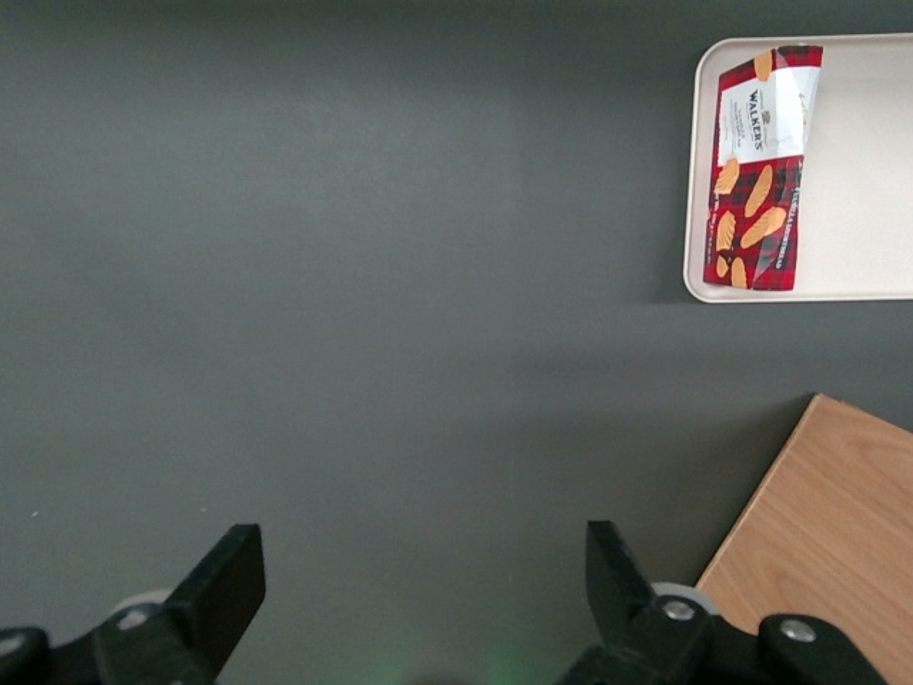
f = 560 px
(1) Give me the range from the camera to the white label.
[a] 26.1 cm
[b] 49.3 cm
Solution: b
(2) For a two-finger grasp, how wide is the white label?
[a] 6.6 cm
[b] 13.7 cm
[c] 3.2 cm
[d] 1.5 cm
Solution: a
